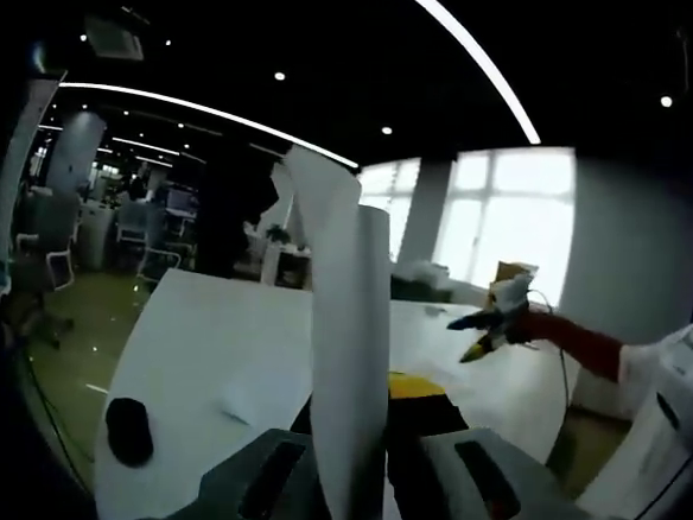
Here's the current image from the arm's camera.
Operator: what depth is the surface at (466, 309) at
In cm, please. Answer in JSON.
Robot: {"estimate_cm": 188.6}
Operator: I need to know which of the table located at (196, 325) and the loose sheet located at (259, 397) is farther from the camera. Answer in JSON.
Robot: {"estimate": "table"}
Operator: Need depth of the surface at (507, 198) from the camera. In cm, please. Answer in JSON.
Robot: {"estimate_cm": 243.2}
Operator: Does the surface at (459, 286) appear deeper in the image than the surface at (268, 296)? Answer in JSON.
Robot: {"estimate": true}
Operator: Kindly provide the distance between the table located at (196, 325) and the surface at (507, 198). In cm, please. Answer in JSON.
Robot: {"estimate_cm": 307.4}
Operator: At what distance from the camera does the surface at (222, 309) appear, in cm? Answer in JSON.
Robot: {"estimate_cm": 67.1}
